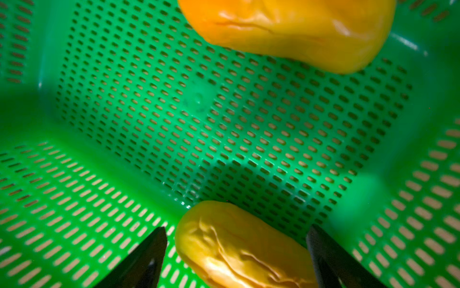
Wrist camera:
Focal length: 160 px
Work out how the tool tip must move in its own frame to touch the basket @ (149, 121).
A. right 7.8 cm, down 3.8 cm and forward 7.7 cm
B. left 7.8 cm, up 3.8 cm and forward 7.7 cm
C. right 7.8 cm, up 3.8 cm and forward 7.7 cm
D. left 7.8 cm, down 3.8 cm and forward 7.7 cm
B. left 7.8 cm, up 3.8 cm and forward 7.7 cm
